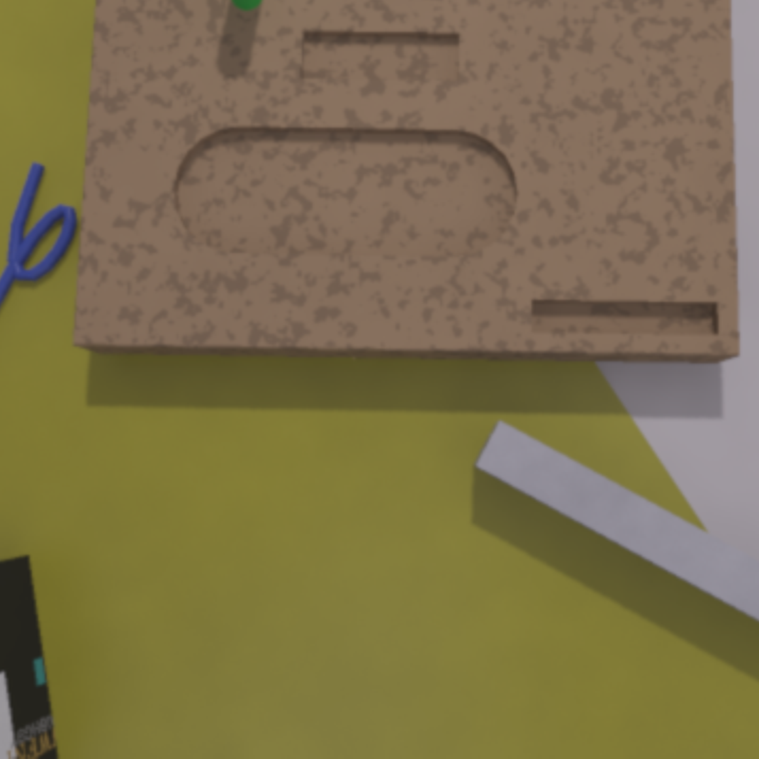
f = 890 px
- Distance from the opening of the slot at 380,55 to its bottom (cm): 0.3
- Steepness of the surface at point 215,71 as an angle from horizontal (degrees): 0
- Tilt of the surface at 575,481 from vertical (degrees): 90
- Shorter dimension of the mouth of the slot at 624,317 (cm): 0.9
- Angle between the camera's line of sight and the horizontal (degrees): 84
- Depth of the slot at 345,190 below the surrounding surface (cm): 0.4
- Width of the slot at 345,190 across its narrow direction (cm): 3.8
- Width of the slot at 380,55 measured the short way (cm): 1.5
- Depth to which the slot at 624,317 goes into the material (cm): 0.5
